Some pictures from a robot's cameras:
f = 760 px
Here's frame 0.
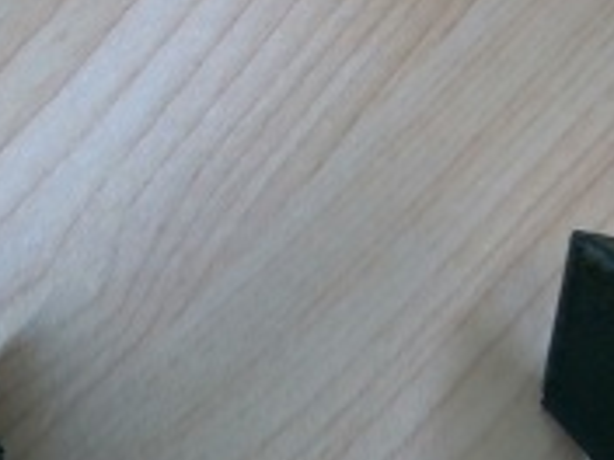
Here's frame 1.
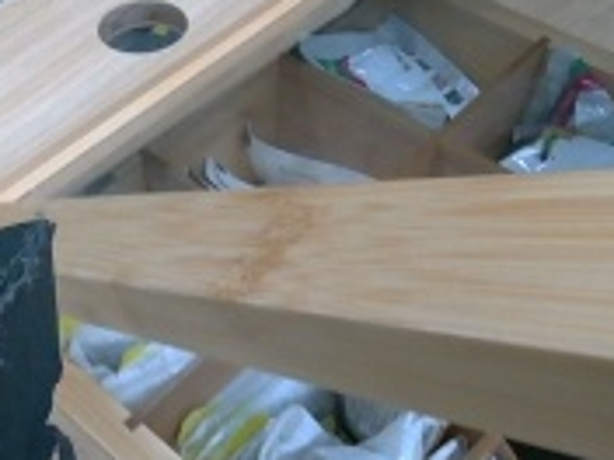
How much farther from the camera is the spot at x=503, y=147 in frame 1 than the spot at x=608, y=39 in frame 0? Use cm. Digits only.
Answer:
17.1
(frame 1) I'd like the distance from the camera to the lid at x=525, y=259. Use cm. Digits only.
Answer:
8.0
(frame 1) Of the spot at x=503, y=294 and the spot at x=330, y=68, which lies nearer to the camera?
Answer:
spot at x=503, y=294
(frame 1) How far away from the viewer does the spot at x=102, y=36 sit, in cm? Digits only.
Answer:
41.7
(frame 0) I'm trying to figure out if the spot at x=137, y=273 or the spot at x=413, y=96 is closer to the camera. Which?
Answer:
spot at x=137, y=273
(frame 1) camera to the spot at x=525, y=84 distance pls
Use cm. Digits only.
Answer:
29.7
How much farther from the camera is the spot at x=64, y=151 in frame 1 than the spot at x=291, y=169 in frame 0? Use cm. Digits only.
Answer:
12.1
